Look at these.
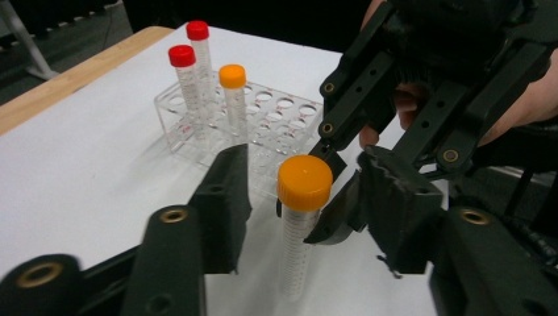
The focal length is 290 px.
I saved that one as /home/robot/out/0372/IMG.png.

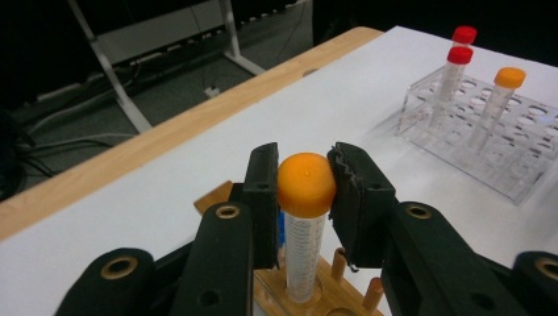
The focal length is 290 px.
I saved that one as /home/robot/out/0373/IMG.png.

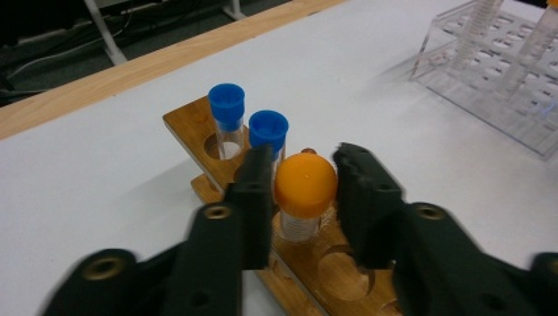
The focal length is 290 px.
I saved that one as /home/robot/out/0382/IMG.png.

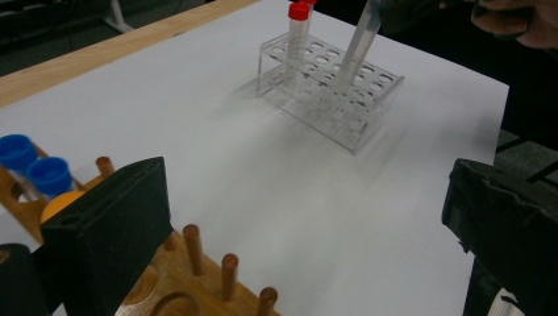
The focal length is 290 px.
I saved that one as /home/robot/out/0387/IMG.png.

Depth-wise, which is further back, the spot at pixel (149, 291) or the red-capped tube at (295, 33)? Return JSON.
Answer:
{"value": "red-capped tube at (295, 33)"}
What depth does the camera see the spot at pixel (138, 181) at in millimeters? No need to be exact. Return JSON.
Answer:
{"value_mm": 73}
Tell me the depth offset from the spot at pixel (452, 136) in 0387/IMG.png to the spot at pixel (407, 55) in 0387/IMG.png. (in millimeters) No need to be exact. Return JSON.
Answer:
{"value_mm": 138}
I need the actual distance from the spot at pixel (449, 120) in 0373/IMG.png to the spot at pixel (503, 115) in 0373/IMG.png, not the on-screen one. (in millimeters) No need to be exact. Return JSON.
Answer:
{"value_mm": 49}
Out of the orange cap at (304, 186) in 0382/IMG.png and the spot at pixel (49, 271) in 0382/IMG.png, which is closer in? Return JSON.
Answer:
{"value": "orange cap at (304, 186) in 0382/IMG.png"}
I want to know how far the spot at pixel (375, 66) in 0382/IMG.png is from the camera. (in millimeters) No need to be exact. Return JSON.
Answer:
{"value_mm": 356}
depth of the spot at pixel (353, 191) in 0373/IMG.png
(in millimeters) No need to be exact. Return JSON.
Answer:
{"value_mm": 75}
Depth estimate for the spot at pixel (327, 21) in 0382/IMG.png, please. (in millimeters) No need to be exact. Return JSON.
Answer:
{"value_mm": 436}
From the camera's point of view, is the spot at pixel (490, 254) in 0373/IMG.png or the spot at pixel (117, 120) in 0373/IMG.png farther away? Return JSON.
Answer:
{"value": "spot at pixel (117, 120) in 0373/IMG.png"}
